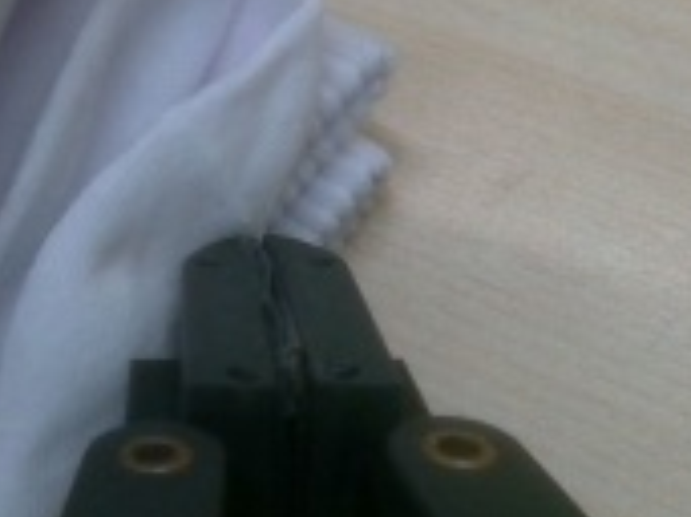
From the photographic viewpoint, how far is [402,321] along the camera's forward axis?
12.1 cm

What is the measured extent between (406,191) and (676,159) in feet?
0.114

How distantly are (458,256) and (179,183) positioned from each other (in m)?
0.047

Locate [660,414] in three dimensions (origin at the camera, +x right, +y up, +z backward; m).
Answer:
(0.038, -0.019, -0.119)

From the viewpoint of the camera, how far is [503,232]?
0.123 m

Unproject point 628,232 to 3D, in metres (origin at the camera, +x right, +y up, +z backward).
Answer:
(0.036, 0.003, -0.123)

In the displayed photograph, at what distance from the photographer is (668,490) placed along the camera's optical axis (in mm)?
117

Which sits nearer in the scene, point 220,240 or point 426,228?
point 220,240

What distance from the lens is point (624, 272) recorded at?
0.122 m

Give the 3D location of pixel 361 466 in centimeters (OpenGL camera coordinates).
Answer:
(0.1, -1.7, -7.3)

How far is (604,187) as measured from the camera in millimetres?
124

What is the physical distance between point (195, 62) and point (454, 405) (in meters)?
0.057

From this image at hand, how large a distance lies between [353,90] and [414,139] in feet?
0.071

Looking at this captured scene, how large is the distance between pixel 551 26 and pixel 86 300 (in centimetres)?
7.8

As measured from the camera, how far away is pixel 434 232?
124 millimetres

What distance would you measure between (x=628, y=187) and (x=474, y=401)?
35 mm

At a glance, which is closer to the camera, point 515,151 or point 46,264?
point 46,264

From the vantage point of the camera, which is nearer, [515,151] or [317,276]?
[317,276]

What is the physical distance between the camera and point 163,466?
0.065m

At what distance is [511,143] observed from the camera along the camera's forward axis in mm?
125

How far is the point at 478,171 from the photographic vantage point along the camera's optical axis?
0.125m
